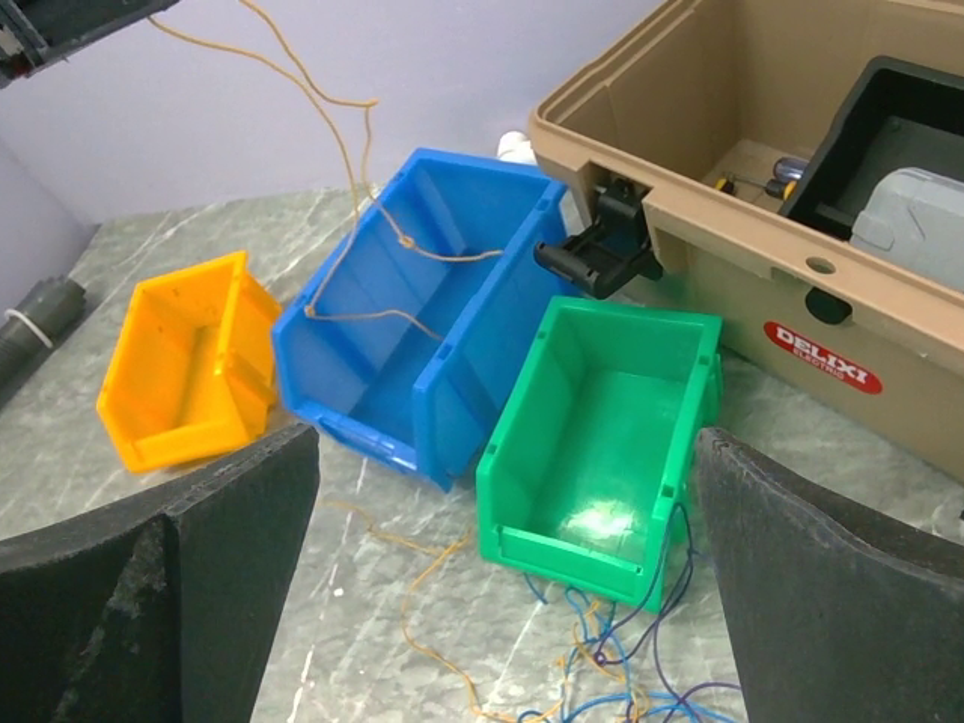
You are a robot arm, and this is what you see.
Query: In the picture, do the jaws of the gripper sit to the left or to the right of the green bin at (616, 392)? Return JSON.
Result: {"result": "left"}
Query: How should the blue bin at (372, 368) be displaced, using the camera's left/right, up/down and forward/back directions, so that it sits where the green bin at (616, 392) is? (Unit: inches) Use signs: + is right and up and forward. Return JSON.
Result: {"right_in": 8.0, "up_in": -0.7, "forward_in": -2.7}
